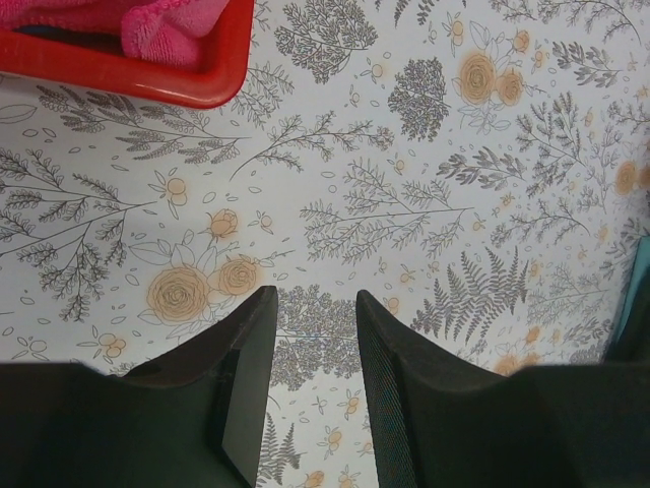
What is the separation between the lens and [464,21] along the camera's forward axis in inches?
12.13

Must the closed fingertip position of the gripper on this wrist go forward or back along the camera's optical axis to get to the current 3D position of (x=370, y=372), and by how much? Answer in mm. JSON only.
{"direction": "back", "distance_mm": 40}

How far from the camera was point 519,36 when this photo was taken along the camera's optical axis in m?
0.335

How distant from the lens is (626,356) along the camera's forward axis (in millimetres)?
527

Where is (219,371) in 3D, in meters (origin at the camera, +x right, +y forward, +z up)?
(-0.018, 0.074, -0.023)

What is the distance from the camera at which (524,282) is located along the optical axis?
0.418 metres

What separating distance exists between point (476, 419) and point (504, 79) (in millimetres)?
366

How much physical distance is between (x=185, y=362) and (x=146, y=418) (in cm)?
3.1

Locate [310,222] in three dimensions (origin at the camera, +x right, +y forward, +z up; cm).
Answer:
(-0.5, 29.3, 1.9)

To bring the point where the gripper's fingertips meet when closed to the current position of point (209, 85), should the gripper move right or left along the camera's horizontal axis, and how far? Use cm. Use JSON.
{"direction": "left", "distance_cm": 4.4}

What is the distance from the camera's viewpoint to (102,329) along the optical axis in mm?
249

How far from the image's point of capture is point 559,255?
433mm

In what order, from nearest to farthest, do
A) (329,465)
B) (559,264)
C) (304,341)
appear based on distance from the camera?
(304,341) < (329,465) < (559,264)

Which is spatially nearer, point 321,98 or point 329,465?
point 321,98

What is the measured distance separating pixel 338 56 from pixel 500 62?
0.154m

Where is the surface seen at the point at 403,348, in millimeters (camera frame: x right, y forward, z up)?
(19, 88, -22)

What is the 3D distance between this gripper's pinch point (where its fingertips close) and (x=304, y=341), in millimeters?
177

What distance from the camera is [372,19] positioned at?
0.904ft

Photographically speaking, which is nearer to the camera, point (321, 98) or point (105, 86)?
point (105, 86)

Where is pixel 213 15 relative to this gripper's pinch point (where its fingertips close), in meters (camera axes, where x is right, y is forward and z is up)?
(-0.040, 0.008, 0.111)

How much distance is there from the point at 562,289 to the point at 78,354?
1.558 feet

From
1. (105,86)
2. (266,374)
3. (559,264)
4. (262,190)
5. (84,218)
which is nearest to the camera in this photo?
(266,374)

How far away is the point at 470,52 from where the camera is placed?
318 mm

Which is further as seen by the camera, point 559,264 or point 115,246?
point 559,264

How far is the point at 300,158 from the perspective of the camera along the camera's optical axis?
27.7 centimetres

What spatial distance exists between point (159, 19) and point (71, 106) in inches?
4.27

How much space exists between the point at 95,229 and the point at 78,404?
0.229 meters
